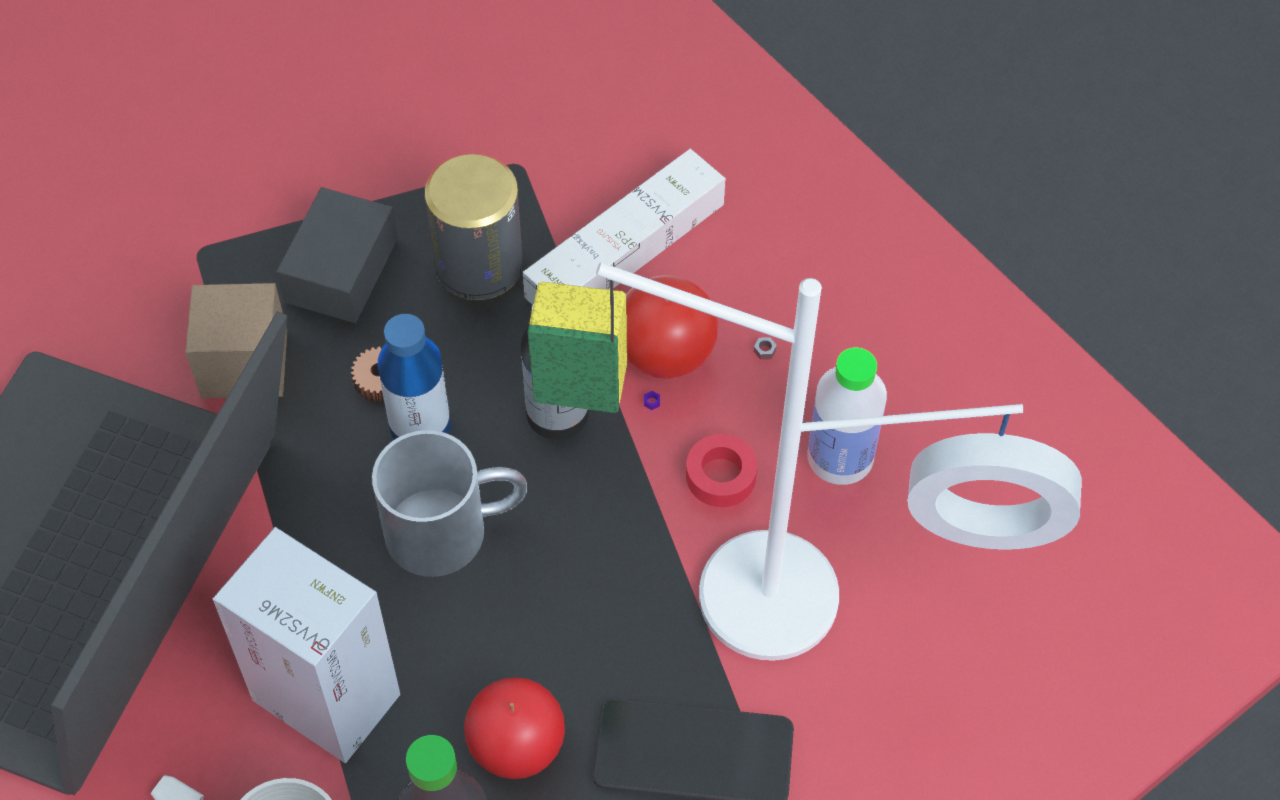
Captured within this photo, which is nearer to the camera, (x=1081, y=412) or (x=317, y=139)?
(x=1081, y=412)

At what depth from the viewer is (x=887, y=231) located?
176.2 centimetres

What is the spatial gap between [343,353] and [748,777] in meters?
0.49

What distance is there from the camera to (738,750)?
150.8cm

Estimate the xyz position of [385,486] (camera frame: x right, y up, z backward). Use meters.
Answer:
(-0.194, -0.066, -1.572)

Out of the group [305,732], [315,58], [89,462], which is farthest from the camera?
[315,58]

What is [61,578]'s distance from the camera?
1.57 m

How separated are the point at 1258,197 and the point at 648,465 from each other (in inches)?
62.00

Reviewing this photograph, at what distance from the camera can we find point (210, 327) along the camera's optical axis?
1.62 meters

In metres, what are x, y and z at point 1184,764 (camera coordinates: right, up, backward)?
(0.652, -0.437, -2.473)

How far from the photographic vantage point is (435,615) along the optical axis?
1572mm

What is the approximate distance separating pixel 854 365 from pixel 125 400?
1.923ft

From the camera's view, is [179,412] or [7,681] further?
[179,412]

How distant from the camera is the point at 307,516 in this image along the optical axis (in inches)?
63.62

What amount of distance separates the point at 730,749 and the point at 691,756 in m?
0.03

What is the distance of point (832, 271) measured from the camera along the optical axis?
68.51 inches

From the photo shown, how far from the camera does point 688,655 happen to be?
155.6cm

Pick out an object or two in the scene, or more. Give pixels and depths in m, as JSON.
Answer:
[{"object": "laptop", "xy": [89, 531], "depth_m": 1.593}]
